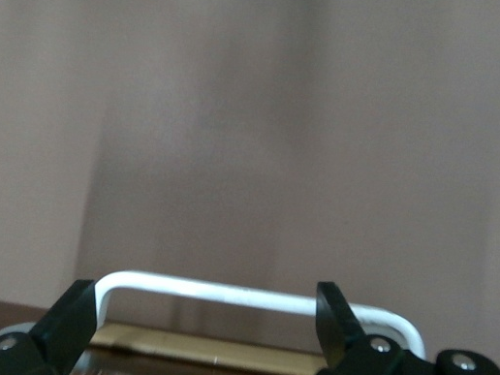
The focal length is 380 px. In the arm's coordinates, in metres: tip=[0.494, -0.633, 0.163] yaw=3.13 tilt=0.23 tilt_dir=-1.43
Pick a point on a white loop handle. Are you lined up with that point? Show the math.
White loop handle: pixel (236, 296)
Spot straight below the gripper: (225, 258)
Offset right in the image ~ 0.012 m
Offset up in the image ~ -0.015 m
Image right, in the arm's axes = (cos(yaw), sin(yaw)) = (cos(3.13), sin(3.13)) = (-1.000, 0.012)
Image up, in the arm's axes = (-sin(yaw), cos(yaw)) = (-0.012, -1.000)
Move = offset right * image right + offset up * image up = 0.012 * (-1.000, 0.012) + (-0.015) * (-0.012, -1.000) = (-0.012, 0.015) m
Target = tip + move = (0.494, -0.633) + (-0.012, 0.015) = (0.482, -0.618) m
Length of the move = sqrt((-0.012)**2 + 0.015**2) = 0.019 m
Lined up (within 0.02 m)? 0.019 < 0.02, so yes
